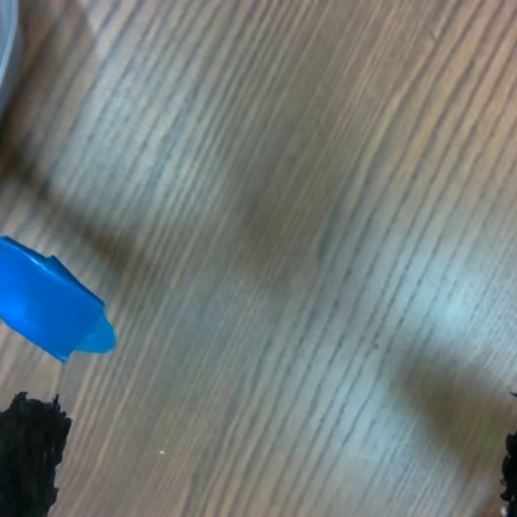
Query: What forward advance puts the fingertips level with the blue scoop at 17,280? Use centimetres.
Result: Roughly 6.0 centimetres.
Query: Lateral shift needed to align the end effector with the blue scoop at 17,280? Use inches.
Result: Left 3.5 inches.
